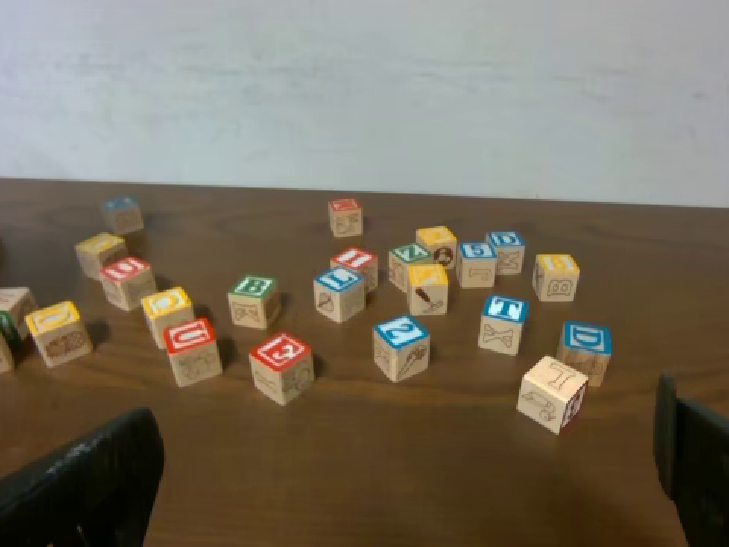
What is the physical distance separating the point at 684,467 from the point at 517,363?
0.28 meters

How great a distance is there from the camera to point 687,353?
35.6 cm

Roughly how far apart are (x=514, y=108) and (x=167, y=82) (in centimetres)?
40.2

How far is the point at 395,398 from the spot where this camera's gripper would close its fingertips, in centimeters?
23.7

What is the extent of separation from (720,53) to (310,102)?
1.479 feet

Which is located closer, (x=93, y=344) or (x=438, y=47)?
(x=93, y=344)

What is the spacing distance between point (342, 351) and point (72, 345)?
0.630ft

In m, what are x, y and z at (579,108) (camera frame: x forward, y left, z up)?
(0.540, -0.244, 0.187)

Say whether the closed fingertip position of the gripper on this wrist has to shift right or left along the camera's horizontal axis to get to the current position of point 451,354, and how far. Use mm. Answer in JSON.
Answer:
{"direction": "right", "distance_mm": 58}

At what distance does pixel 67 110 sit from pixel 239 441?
1.714 ft

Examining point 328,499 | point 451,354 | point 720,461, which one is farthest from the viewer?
point 451,354

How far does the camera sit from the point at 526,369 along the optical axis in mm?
345

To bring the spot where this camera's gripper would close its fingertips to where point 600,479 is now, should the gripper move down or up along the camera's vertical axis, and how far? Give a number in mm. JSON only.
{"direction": "down", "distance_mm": 82}

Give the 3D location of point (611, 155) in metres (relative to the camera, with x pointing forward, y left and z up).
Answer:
(0.562, -0.294, 0.140)

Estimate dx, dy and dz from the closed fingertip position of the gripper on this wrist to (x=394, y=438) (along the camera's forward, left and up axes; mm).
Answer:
(205, -11, -66)

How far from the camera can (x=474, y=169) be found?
1.947 ft

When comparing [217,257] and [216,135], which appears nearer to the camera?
[217,257]

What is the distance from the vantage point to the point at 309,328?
0.39 m

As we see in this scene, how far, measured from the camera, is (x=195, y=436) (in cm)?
30.7

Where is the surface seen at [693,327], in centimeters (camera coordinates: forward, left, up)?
(38.2, -27.0, -4.4)

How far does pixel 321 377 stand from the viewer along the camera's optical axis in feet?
1.13

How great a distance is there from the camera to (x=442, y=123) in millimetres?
570

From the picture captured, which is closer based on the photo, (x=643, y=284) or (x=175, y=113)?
(x=643, y=284)

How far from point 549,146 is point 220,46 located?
391 mm

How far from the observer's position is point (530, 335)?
37.7cm

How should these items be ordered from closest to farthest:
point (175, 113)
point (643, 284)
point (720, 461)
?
point (720, 461), point (643, 284), point (175, 113)

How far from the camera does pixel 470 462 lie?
0.28m
